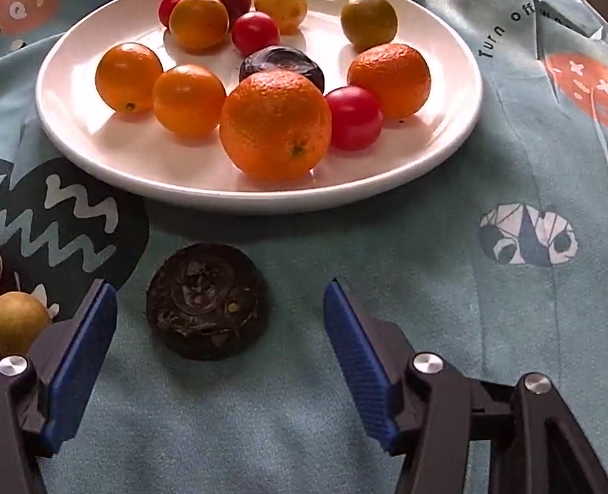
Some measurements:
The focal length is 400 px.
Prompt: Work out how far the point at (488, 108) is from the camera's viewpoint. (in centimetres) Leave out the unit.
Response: 20.0

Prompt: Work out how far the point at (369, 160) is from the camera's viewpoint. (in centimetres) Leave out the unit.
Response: 17.9

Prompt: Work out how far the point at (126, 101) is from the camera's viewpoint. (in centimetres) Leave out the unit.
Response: 17.6

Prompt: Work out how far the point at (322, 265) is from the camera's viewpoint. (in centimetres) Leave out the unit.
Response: 15.1

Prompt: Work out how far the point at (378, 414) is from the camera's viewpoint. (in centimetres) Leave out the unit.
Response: 7.9

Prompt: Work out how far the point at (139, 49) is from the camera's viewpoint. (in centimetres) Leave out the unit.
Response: 17.4

